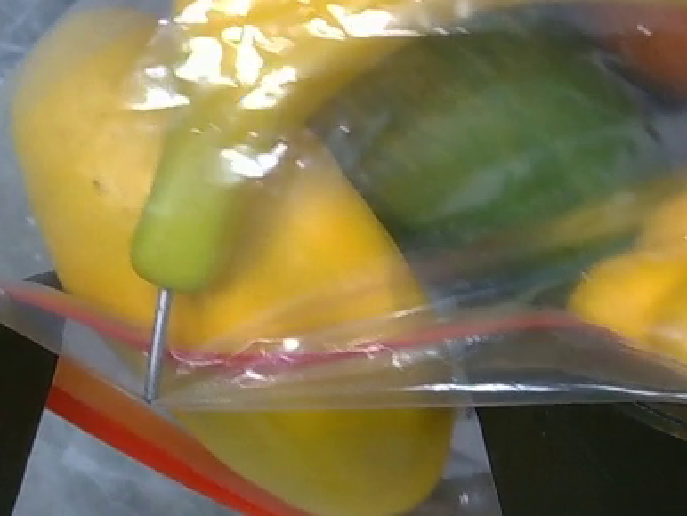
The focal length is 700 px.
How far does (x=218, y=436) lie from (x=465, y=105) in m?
0.066

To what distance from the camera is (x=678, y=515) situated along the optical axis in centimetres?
7.2

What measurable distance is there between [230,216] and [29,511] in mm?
142

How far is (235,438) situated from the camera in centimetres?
11.6

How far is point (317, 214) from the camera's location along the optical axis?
0.104 meters

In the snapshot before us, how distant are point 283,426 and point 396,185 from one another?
4.2 cm

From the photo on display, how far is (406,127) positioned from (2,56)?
15.5 centimetres

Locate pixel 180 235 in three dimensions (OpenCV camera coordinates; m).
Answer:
(-0.024, -0.003, 0.101)

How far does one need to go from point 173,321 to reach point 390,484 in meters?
0.048

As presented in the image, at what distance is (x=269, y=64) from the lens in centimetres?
9.8

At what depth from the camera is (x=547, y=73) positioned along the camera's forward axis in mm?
109

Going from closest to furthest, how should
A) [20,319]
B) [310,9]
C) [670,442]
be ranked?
[670,442] < [310,9] < [20,319]

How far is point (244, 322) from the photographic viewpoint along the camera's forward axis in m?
0.107

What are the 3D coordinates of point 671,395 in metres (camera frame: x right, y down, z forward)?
(0.039, 0.016, 0.089)

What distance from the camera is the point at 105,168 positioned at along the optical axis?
101 millimetres

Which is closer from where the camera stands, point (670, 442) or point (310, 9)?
point (670, 442)

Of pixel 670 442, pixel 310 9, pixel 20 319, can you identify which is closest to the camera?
pixel 670 442

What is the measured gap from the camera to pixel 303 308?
107 mm

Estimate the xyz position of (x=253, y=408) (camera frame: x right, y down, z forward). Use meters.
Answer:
(-0.014, 0.023, 0.110)

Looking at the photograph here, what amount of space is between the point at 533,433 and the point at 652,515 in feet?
0.115

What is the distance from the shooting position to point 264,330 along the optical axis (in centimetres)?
10.8

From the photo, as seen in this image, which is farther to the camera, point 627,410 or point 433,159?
point 433,159

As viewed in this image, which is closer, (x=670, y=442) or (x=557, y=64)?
(x=670, y=442)
